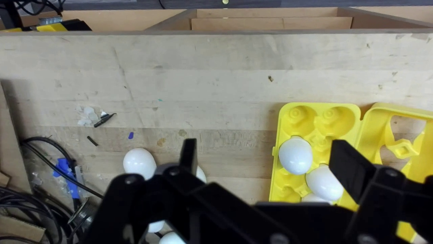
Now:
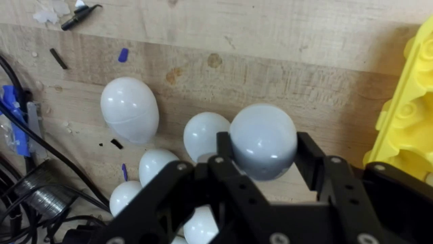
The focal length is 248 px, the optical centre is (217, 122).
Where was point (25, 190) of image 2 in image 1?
[80, 219]
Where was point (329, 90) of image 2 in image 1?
[246, 140]
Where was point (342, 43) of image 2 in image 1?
[245, 119]
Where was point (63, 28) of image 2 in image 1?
[95, 126]
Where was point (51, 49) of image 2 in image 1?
[87, 136]
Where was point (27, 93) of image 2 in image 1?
[74, 161]
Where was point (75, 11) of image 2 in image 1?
[101, 117]
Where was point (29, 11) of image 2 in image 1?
[73, 119]
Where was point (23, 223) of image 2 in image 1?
[74, 240]
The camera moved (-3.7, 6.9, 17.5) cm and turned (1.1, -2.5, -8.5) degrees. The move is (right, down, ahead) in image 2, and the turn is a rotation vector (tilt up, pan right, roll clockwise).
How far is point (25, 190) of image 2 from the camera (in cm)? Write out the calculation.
Match in image 1: (80, 219)
Lens distortion: small
With the camera's turn undone = (80, 219) rotated by (-1.1, 2.5, 8.5) degrees = (80, 202)
Parallax in x = 80 − 25 = 55 px
Pixels from centre = 80 − 217 = -137 px
Depth = (focal length × move right − pixels from centre × move ahead) / parallax = (248 × (-3.7) − (-137) × 17.5) / 55 = (-917.6 − (-2397.5)) / 55 = 1479.9 / 55 = 26.9 cm
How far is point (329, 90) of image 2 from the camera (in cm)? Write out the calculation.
Match in image 1: (246, 140)
Lens distortion: small
With the camera's turn undone = (246, 140) rotated by (-1.1, 2.5, 8.5) degrees = (254, 150)
Parallax in x = 254 − 329 = -75 px
Pixels from centre = 254 − 217 = 37 px
Depth = (focal length × move right − pixels from centre × move ahead) / parallax = (248 × (-3.7) − 37 × 17.5) / (-75) = (-917.6 − 647.5) / (-75) = -1565.1 / (-75) = 20.9 cm
